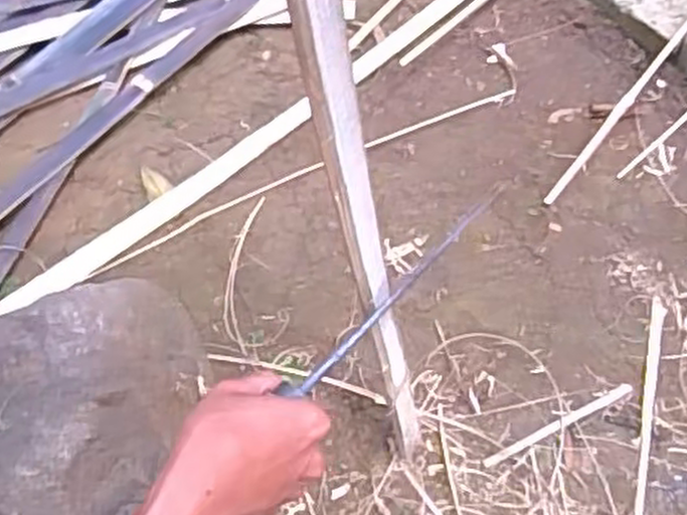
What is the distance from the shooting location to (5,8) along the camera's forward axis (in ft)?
3.815

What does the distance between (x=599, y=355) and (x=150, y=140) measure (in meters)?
0.636

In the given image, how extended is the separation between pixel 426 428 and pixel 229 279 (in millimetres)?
290

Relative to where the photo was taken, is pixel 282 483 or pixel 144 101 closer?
pixel 282 483

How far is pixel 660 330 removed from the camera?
0.892 m

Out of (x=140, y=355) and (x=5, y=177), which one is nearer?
(x=140, y=355)

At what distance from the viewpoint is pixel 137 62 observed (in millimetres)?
1100

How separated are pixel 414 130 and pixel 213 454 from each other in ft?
2.293

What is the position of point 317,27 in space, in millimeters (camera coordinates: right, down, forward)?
(-11, -96, 329)

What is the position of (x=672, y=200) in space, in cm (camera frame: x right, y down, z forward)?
(42.1, -7.3, 98.4)

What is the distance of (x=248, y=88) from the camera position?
1099 mm

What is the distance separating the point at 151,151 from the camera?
1.050 meters

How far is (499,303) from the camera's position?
91.7cm

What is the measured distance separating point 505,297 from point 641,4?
474mm

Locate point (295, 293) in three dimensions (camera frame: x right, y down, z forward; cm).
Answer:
(-5.7, 4.2, 92.7)

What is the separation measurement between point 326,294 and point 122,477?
34.7 cm

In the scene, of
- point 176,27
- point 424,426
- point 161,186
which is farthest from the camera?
point 176,27

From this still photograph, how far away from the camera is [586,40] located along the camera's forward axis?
1.093m

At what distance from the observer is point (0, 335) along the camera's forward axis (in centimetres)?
68.3

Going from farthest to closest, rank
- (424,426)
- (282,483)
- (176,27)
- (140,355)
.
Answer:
(176,27)
(424,426)
(140,355)
(282,483)

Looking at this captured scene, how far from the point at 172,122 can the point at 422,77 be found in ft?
1.140

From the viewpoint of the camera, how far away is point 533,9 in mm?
1123

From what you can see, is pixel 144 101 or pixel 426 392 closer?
pixel 426 392
